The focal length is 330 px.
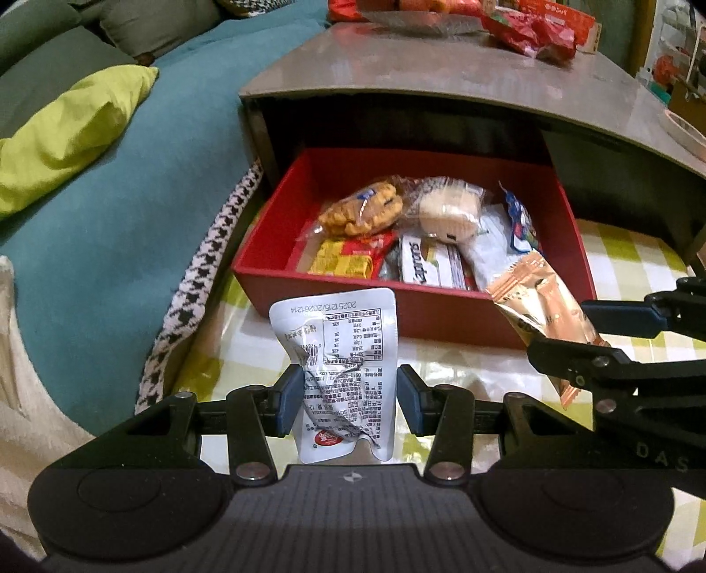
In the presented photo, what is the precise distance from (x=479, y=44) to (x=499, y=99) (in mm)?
270

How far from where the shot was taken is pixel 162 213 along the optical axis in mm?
228

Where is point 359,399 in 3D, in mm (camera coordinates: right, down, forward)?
(3, 48, 151)

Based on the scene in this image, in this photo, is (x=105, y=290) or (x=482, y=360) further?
(x=482, y=360)

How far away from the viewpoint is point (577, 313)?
0.481 ft

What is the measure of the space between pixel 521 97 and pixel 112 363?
0.411 metres

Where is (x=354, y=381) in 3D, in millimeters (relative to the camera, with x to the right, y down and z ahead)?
(1, 40, 152)

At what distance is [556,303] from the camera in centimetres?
14.8

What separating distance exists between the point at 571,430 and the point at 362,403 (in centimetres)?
9.9

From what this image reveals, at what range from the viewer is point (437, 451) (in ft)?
0.223

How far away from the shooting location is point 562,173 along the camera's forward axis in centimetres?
29.5

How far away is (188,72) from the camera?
14.68 inches

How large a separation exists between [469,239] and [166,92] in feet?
1.390

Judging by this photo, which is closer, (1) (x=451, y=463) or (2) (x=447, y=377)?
(1) (x=451, y=463)

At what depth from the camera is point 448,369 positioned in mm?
260

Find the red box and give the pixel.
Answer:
(265, 269)

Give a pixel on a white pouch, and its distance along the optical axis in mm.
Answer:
(342,370), 154 mm

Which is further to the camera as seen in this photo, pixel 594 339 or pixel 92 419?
pixel 92 419

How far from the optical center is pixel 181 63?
0.447 meters
